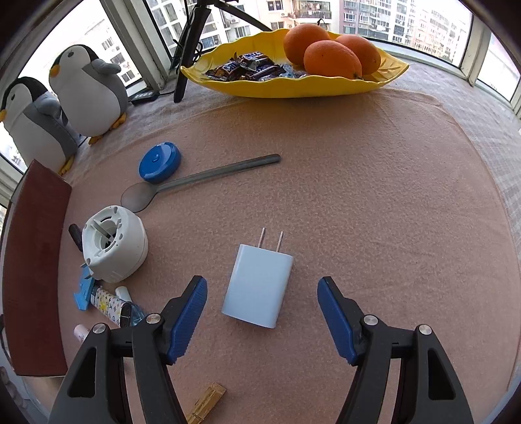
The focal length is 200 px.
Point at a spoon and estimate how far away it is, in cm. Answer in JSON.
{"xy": [202, 176], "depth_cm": 17.7}
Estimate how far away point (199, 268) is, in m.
0.150
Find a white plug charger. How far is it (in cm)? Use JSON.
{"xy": [260, 261], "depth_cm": 12.3}
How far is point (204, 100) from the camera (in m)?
0.238
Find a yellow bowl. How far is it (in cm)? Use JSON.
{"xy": [292, 84], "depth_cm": 14.9}
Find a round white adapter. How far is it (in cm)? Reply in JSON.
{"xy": [112, 248], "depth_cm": 11.7}
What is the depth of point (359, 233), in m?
0.141
